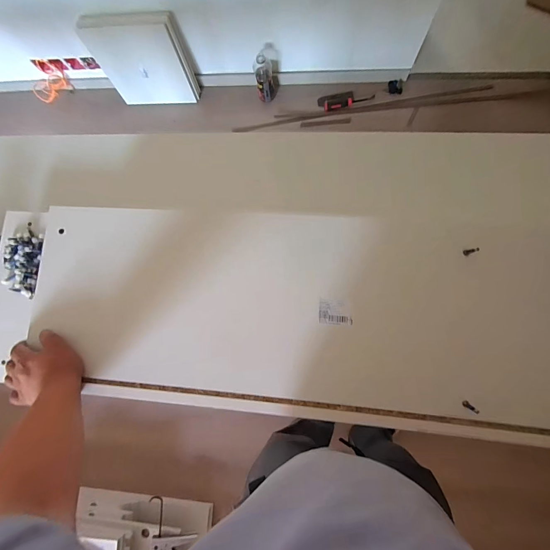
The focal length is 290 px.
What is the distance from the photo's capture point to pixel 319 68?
5.204 ft

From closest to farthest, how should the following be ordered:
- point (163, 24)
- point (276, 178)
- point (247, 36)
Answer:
point (276, 178), point (163, 24), point (247, 36)

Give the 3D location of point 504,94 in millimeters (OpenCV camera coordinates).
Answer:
(1374, -1079, 1760)

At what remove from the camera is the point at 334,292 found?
0.78 metres

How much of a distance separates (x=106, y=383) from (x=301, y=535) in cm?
43.2

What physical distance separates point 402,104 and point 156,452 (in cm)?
216.7

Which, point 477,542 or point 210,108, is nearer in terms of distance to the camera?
point 477,542

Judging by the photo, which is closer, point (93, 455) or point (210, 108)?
point (93, 455)

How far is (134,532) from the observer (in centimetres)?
120.9

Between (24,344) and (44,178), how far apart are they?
15.92 inches

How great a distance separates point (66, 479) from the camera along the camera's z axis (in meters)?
0.33

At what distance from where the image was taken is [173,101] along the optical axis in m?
1.68

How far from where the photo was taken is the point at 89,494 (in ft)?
4.26

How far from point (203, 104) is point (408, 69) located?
3.664 feet

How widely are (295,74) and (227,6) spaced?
0.45 m

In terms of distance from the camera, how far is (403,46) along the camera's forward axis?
4.725 feet

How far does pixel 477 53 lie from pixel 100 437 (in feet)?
9.69

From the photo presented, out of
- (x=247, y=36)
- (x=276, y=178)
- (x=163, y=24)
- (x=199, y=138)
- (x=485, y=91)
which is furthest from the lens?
(x=485, y=91)

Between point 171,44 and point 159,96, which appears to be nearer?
point 171,44

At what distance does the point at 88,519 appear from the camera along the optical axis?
1237 millimetres

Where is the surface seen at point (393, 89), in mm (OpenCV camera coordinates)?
(644, -1012, 1607)

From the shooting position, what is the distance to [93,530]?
1194 mm

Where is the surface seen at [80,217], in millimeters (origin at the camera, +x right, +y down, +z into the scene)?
(-389, -115, 589)
